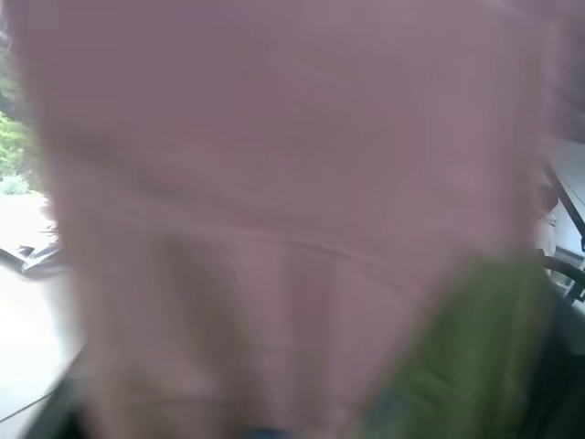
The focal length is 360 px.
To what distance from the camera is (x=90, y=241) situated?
0.197 ft

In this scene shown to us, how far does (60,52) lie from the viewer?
6.2 centimetres

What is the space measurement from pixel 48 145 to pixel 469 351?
78mm

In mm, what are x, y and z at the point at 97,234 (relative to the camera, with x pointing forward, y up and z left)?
(61, -2, 33)

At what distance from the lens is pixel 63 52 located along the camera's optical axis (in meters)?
0.062

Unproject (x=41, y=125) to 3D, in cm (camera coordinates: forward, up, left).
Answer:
(5.9, 1.6, 4.2)

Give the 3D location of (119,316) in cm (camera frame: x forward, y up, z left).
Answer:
(5.9, -1.6, 2.9)

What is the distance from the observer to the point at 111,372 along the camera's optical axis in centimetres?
5.7

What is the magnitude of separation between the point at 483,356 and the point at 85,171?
0.073m

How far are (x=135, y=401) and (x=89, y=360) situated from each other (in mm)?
10

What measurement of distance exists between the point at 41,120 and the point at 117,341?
3.9cm

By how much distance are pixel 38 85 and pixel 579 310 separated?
104mm

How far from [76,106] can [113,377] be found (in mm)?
45

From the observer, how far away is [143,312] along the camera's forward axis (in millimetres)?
60

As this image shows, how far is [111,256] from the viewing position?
61 millimetres

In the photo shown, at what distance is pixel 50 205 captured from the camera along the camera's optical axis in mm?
61

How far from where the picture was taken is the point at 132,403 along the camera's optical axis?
2.25 inches

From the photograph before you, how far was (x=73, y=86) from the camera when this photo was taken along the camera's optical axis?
6.0 centimetres
